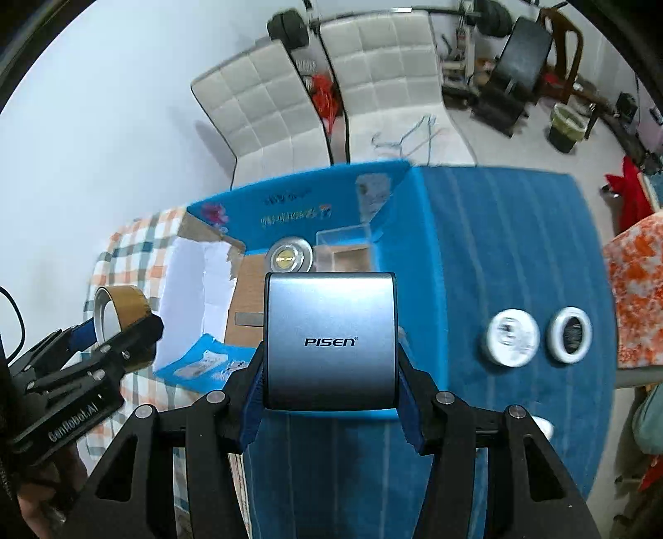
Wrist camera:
How do the blue striped cloth near (506, 257) and the grey PISEN charger near (330, 340) compare, which is closer to the camera? The grey PISEN charger.
Which is closest to the camera between the point at (206, 92) and the box near (298, 216)? The box near (298, 216).
which is deeper the point at (261, 248) or the point at (289, 370) The point at (261, 248).
How far is the point at (270, 351) from me, looking through this camera (millimeters)? About 94 millimetres.
If I'm looking through this camera, how far away is the point at (383, 349) (millimeters)? About 93 millimetres.
Quick one: depth of the point at (340, 251) (millimeters)? About 344 millimetres.
From where this photo was taken, how far away is the point at (250, 172) (millimeters)? About 908 millimetres.
